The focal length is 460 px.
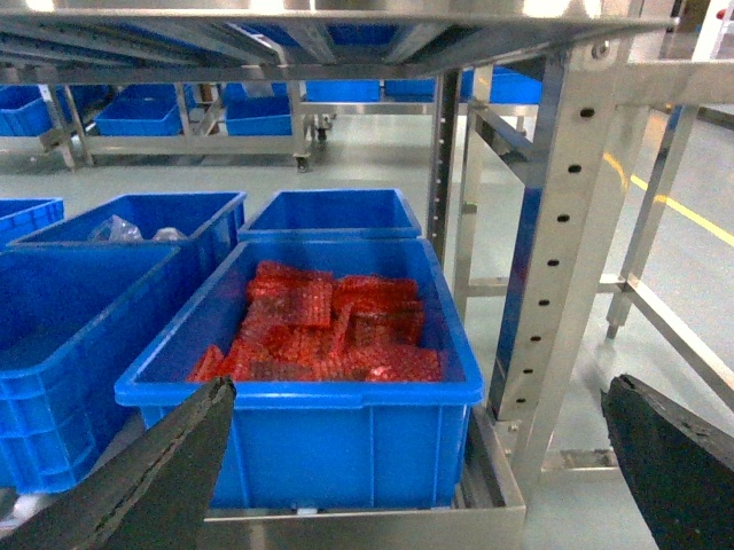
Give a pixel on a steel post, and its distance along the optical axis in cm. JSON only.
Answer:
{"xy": [556, 229], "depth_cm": 44.9}

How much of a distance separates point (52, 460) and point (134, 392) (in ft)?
0.588

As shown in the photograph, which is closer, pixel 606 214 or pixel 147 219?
pixel 606 214

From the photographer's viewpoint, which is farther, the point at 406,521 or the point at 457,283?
the point at 457,283

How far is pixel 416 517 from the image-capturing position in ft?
1.584

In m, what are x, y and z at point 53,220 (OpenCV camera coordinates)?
(-0.855, -0.172, 1.221)

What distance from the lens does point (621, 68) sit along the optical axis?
0.374m

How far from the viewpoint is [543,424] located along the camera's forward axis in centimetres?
65.1

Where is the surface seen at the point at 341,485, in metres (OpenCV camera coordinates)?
(-0.036, 0.212, 0.486)

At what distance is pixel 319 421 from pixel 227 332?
0.321 meters

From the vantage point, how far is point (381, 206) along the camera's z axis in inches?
51.01

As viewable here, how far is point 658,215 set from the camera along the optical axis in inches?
44.59

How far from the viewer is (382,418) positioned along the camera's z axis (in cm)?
44.5

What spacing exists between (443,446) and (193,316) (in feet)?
1.128

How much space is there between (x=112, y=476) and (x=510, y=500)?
511mm

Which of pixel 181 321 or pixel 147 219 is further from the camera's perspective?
pixel 147 219

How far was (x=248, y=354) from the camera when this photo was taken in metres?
0.602

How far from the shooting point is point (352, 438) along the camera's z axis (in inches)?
17.93
